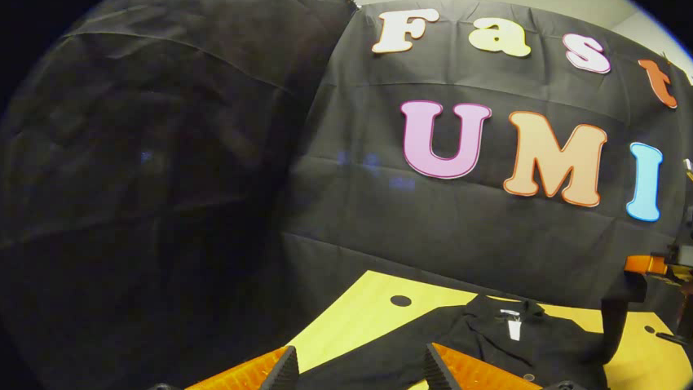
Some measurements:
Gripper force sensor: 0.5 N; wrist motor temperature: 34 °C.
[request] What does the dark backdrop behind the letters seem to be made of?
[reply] It seems to be made of creased fabric.
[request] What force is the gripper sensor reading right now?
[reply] The gripper force sensor reads 0.5 N.
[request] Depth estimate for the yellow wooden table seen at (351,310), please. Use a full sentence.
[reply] Seen from the camera, the yellow wooden table seen at (351,310) lies at a depth of 480 mm.
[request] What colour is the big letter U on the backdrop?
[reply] The letter U is pinkish-purple.
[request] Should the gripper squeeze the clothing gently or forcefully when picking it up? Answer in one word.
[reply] Gently.
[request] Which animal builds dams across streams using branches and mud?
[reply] Beavers build dams across streams using branches and mud.
